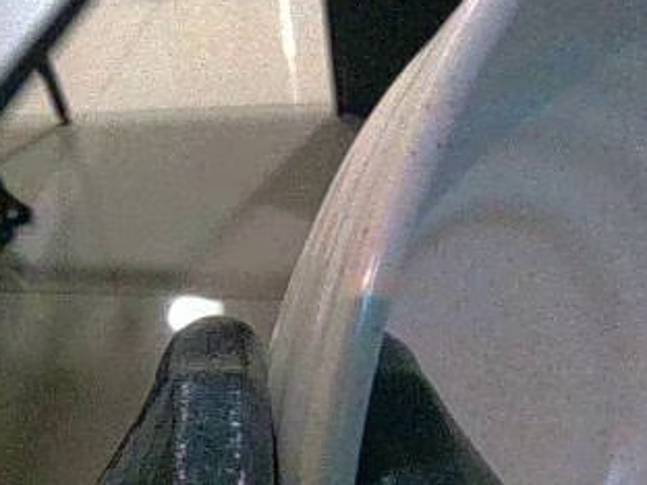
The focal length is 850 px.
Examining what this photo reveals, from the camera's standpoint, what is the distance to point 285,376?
75 millimetres

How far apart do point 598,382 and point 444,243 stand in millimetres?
44

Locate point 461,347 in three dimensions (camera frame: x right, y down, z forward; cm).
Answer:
(2.1, 1.6, 13.3)

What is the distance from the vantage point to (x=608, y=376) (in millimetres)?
152

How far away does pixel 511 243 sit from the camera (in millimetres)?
136

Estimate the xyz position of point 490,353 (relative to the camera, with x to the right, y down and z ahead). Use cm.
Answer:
(2.6, 1.8, 13.7)

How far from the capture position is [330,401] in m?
0.065

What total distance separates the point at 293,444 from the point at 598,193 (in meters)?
0.089

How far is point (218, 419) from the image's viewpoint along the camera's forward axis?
0.067m

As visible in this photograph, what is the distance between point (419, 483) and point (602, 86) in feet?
0.284

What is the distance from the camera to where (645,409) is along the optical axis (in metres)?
0.155

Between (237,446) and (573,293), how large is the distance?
0.093 metres

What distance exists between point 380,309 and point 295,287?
0.023 meters

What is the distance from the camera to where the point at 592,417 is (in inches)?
5.95

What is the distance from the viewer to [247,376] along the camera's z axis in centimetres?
7.3

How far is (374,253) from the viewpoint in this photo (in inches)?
2.51

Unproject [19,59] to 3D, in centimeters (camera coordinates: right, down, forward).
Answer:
(-12.7, -7.7, 34.2)
